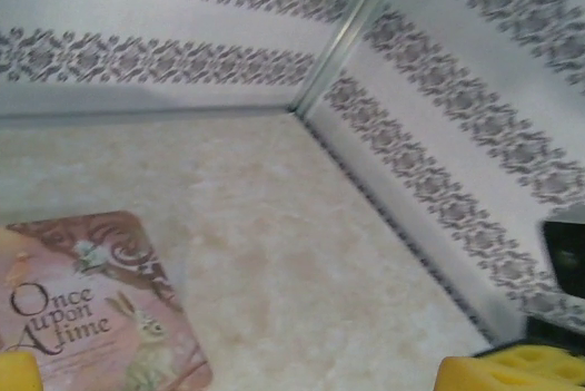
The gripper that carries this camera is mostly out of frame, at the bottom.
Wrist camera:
Q1. Along the approach direction, how far must the gripper still advance to reach the box lid?
A1. About 18.3 centimeters.

Q2. Which way is the box lid, left or right of the gripper jaws?
A2. Left.

